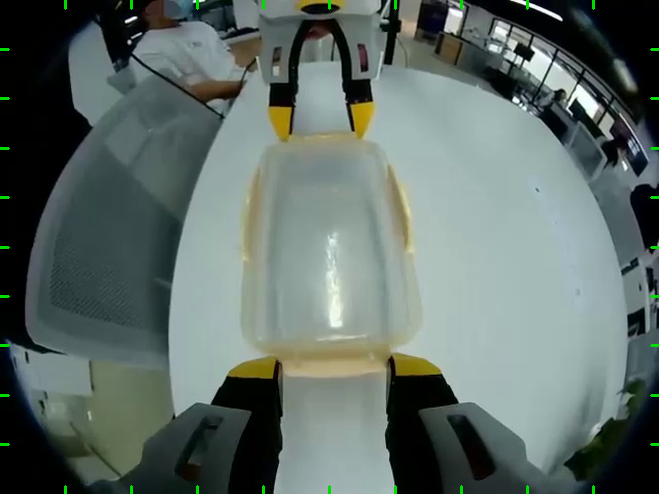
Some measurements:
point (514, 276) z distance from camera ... 0.207 metres
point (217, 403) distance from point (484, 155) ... 0.457 metres
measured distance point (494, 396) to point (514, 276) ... 0.151 metres
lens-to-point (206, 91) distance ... 0.475 metres
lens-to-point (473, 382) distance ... 0.161 metres
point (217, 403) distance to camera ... 0.057 metres
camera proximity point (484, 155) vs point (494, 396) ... Point (494, 396)
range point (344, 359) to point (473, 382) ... 0.162 metres
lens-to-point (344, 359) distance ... 0.114 metres
